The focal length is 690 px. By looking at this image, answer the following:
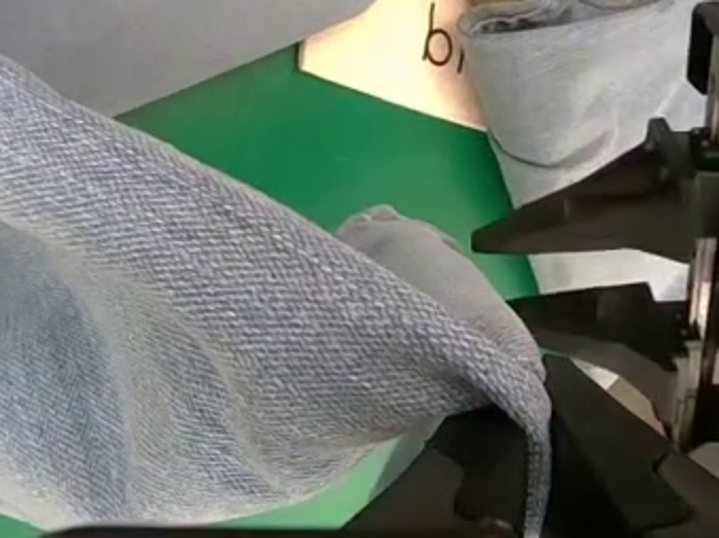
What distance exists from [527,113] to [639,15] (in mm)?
86

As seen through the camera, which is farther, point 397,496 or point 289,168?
point 289,168

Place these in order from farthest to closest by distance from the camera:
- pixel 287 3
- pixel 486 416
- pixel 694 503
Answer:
pixel 287 3 → pixel 486 416 → pixel 694 503

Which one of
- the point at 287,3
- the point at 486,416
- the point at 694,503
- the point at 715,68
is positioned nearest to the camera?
the point at 694,503

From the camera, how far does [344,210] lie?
372 mm

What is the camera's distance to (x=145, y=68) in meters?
0.307

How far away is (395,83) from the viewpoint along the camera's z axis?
0.366 m

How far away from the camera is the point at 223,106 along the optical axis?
32.7cm

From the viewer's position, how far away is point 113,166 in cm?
9.6

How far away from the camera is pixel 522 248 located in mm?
252

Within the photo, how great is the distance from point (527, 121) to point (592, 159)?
0.174 feet

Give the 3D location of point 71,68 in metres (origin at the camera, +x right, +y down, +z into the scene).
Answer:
(-0.116, -0.082, 0.294)

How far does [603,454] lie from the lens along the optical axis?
0.222 feet

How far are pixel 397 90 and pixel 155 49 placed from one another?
12.4cm

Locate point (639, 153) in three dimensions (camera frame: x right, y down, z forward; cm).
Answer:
(10.3, -4.3, 24.2)

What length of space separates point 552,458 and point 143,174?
0.212 ft

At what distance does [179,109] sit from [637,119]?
10.27 inches

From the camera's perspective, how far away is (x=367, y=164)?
371 millimetres

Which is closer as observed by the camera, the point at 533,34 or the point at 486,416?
the point at 486,416

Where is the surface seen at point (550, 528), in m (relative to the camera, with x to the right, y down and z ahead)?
(0.024, 0.032, 0.083)

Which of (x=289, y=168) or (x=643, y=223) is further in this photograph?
(x=289, y=168)

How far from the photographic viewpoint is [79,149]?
3.80 inches
